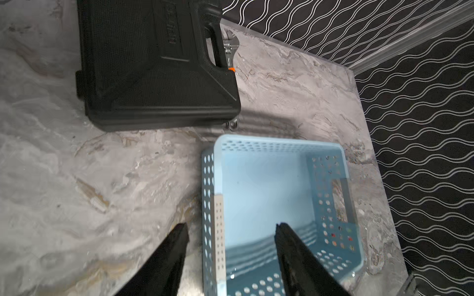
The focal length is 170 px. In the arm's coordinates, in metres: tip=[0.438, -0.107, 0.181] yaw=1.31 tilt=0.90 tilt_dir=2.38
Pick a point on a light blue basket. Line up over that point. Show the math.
Light blue basket: at (272, 181)
Going straight down, the gripper lands at: (172, 212)
Gap right in the image ≈ 0.188 m
Gap up in the image ≈ 0.046 m
Image right, in the arm's axes = (cos(yaw), sin(yaw)) = (cos(1.31), sin(1.31)) = (0.258, 0.966)
Image up, in the arm's axes = (-sin(yaw), cos(yaw)) = (-0.966, 0.258)
Move = gap right × image right + gap up × image up = 0.188 × (0.258, 0.966) + 0.046 × (-0.966, 0.258) = (0.004, 0.193) m
Target = tip + move = (0.438, -0.107) + (0.004, 0.193) = (0.442, 0.086) m
Distance to move = √(0.004² + 0.193²) = 0.193 m
Already lined up (within 0.02 m)? 0.193 ≥ 0.02, so no
